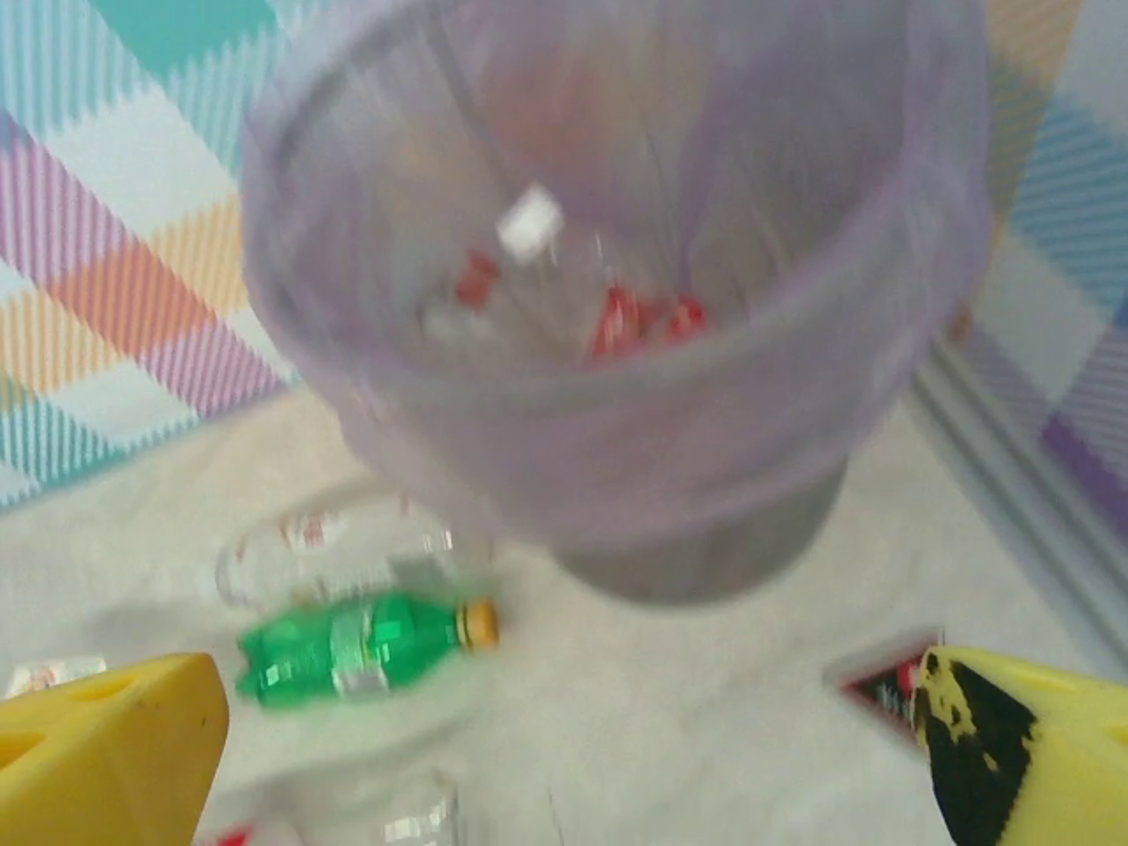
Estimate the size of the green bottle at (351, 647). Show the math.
Actual size ≈ 15.7 cm
Endpoints: (249, 665), (495, 622)
Size in pixels = √((495 − 249)² + (665 − 622)²) = 250 px
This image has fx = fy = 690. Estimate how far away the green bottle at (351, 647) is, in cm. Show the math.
Distance from the camera = focal length × actual size / size in pixels = 690 × 15.7 / 250 = 43.3 cm
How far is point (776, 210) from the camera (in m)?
0.383
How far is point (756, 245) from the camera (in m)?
0.418
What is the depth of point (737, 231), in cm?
41.7
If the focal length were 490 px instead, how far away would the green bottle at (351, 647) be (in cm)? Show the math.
Distance from the camera = focal length × actual size / size in pixels = 490 × 15.7 / 250 = 30.8 cm
